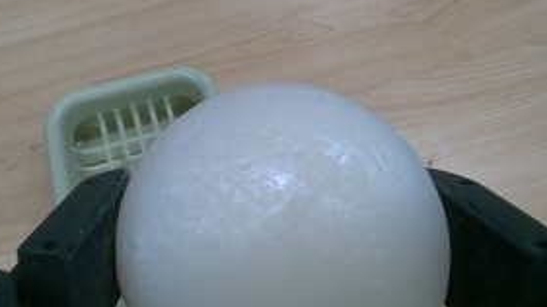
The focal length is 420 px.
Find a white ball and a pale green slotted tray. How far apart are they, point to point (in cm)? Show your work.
White ball: pixel (283, 234), depth ~ 7.2 cm
Pale green slotted tray: pixel (108, 117), depth ~ 21.5 cm
Offset across the image ~ 8.0 cm
Depth offset = 21.5 - 7.2 = 14.3 cm
Total distance = sqrt(offset across the image**2 + depth offset**2) = sqrt(8.0**2 + 14.3**2) = 16.4 cm
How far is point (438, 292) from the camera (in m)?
0.078
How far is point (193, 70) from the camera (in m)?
0.211
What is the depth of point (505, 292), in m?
0.071
